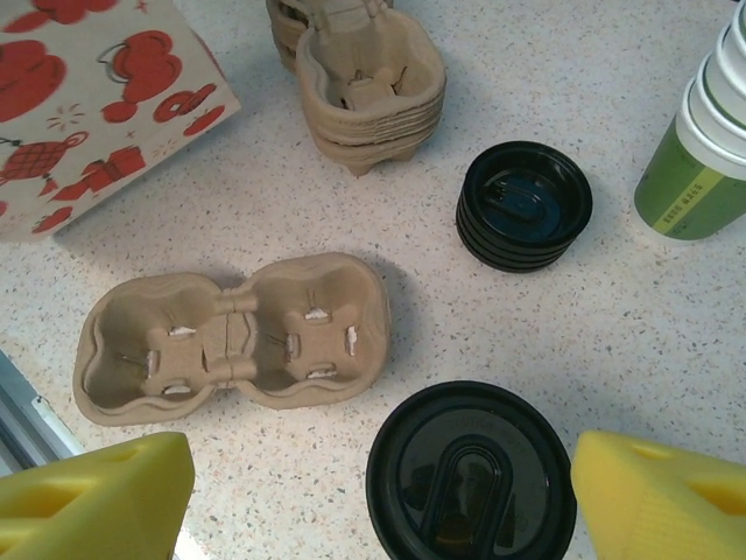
In the camera image, which way should you not move to go from the cup seen at (690, 193) toward the black lid seen at (467, 478), left or right? -> right
Suppose a toss meant for the black lid seen at (467, 478) hit the cup seen at (690, 193) instead. Did it go wide to the left or right of the target, as seen by the camera? -> right
Subtracting the camera distance of the cup seen at (690, 193) from that of the black lid seen at (467, 478), is the result negative or positive? -> negative
